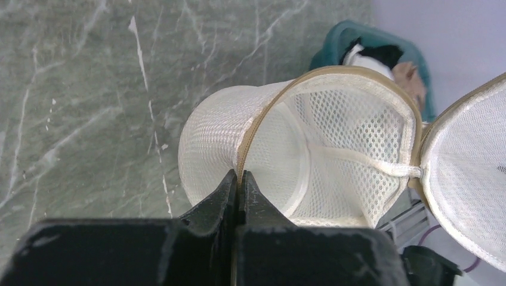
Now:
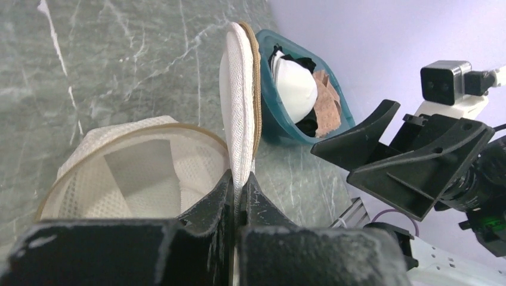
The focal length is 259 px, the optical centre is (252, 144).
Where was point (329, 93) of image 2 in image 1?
[411, 87]
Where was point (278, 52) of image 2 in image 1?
[356, 47]
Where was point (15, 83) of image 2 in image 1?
[112, 103]
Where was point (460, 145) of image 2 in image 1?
out of view
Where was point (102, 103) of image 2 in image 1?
[173, 114]
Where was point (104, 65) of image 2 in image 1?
[177, 76]
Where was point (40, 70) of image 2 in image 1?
[128, 88]
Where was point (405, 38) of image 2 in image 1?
out of view
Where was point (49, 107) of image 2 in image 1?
[134, 121]
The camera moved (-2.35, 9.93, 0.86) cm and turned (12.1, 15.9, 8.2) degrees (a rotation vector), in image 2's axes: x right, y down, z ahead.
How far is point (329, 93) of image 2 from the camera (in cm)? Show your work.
Match in image 1: (411, 87)
Lens distortion: small
Without the rotation = (411, 87) rotated by (-12.1, -15.9, -8.2) degrees = (317, 132)
Parallax in y = 132 - 93 = 39 px
Pixels from centre = 132 - 144 = -12 px
Depth = (focal length * move down - pixels from centre * move ahead) / parallax = (259 * 9.93 - (-12) * 0.86) / 39 = (2571.87 - (-10.32)) / 39 = 2582.19 / 39 = 66.2 cm
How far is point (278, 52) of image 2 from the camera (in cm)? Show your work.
Match in image 1: (356, 47)
Lens distortion: small
Without the rotation = (356, 47) rotated by (-12.1, -15.9, -8.2) degrees = (267, 102)
Parallax in y = 102 - 52 = 50 px
Pixels from centre = 102 - 144 = -42 px
Depth = (focal length * move down - pixels from centre * move ahead) / parallax = (259 * 9.93 - (-42) * 0.86) / 50 = (2571.87 - (-36.12)) / 50 = 2607.99 / 50 = 52.2 cm
